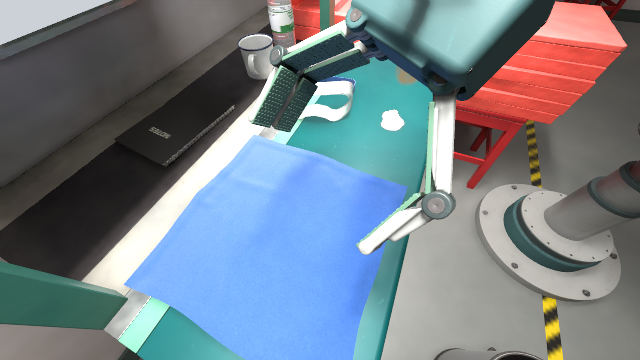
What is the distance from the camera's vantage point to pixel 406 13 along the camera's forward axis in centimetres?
15.3

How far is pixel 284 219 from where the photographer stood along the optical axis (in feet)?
1.227

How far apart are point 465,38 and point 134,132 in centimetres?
59.8

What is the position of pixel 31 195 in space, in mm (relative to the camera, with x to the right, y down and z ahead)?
(-523, 28, 419)

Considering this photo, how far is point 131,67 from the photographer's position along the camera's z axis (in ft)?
1.841

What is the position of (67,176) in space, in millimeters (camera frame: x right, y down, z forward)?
(-483, -7, 442)

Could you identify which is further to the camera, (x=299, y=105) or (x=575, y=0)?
(x=575, y=0)

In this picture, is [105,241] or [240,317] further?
[105,241]

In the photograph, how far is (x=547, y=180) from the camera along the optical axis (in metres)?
1.299

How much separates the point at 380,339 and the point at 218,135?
464 millimetres

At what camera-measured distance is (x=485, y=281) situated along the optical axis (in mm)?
1006

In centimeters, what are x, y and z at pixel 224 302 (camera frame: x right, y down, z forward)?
(-12.6, 16.2, 30.6)

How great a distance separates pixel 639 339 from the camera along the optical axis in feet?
2.873

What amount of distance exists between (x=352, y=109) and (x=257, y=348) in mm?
472

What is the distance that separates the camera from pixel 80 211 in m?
0.397

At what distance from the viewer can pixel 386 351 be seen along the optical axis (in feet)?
2.868

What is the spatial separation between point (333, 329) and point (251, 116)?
272 millimetres

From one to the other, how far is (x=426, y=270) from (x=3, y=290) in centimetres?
116.9

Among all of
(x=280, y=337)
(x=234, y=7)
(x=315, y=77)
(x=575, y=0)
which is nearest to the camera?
(x=315, y=77)

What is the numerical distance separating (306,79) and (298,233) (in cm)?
22.1

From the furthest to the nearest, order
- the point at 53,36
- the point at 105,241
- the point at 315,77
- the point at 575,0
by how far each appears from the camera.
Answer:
the point at 575,0 > the point at 53,36 > the point at 105,241 > the point at 315,77

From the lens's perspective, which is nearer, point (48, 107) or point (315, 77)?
point (315, 77)

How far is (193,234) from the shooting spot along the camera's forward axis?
0.363 meters
